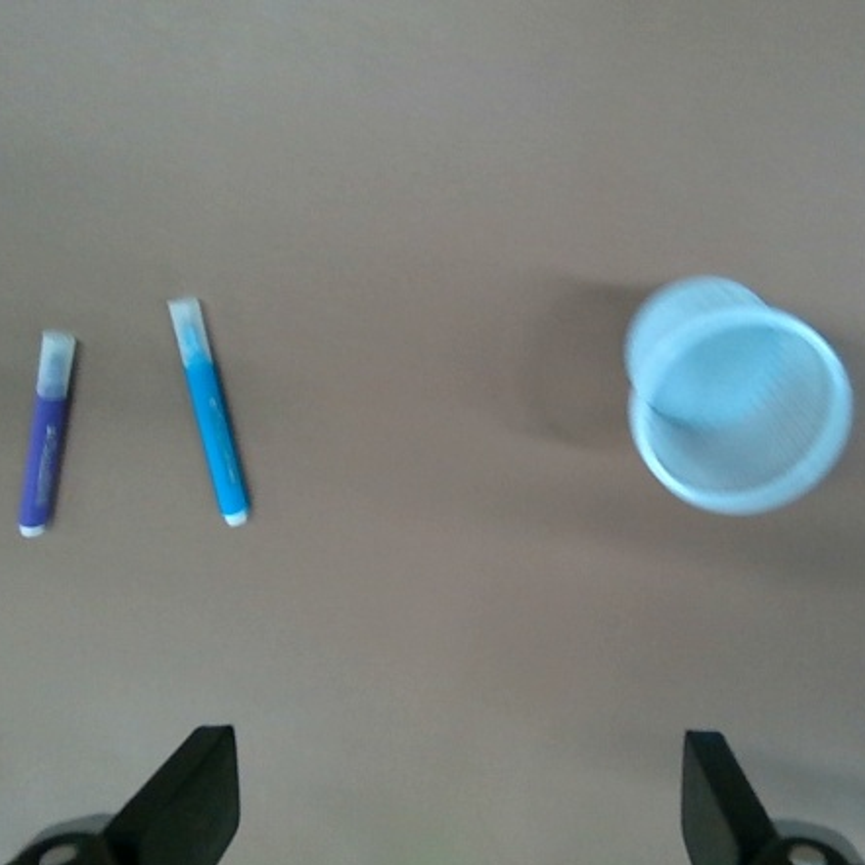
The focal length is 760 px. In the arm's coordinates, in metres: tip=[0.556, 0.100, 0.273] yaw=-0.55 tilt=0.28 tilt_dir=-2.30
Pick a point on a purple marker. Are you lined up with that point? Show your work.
Purple marker: pixel (55, 343)
Spot straight below the gripper: (519, 387)
Error right in the image ≈ -0.257 m
Error up in the image ≈ 0.028 m
Image right, in the arm's axes = (cos(yaw), sin(yaw)) = (cos(-0.55), sin(-0.55)) = (0.853, -0.523)
Image up, in the arm's axes = (-sin(yaw), cos(yaw)) = (0.523, 0.853)
Move = error right * image right + error up * image up = -0.257 * (0.853, -0.523) + 0.028 * (0.523, 0.853) = (-0.205, 0.158) m
New position = tip + move = (0.556, 0.100) + (-0.205, 0.158) = (0.351, 0.258) m
Distance to move = sqrt((-0.205)^2 + 0.158^2) = 0.259 m
Lined up (within 0.02 m)? 0.259 >= 0.02, so no
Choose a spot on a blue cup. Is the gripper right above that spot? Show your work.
Blue cup: pixel (742, 400)
Spot straight below the gripper: (519, 387)
Error right in the image ≈ 0.123 m
Error up in the image ≈ -0.005 m
Image right, in the arm's axes = (cos(yaw), sin(yaw)) = (cos(-0.55), sin(-0.55)) = (0.853, -0.523)
Image up, in the arm's axes = (-sin(yaw), cos(yaw)) = (0.523, 0.853)
Move = error right * image right + error up * image up = 0.123 * (0.853, -0.523) + (-0.005) * (0.523, 0.853) = (0.102, -0.069) m
New position = tip + move = (0.556, 0.100) + (0.102, -0.069) = (0.658, 0.031) m
Distance to move = sqrt(0.102^2 + (-0.069)^2) = 0.123 m
Lined up (within 0.02 m)? 0.123 >= 0.02, so no
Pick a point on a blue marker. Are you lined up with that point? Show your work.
Blue marker: pixel (186, 312)
Spot straight below the gripper: (519, 387)
Error right in the image ≈ -0.180 m
Error up in the image ≈ 0.045 m
Image right, in the arm's axes = (cos(yaw), sin(yaw)) = (cos(-0.55), sin(-0.55)) = (0.853, -0.523)
Image up, in the arm's axes = (-sin(yaw), cos(yaw)) = (0.523, 0.853)
Move = error right * image right + error up * image up = -0.180 * (0.853, -0.523) + 0.045 * (0.523, 0.853) = (-0.130, 0.133) m
New position = tip + move = (0.556, 0.100) + (-0.130, 0.133) = (0.426, 0.233) m
Distance to move = sqrt((-0.130)^2 + 0.133^2) = 0.186 m
Lined up (within 0.02 m)? 0.186 >= 0.02, so no
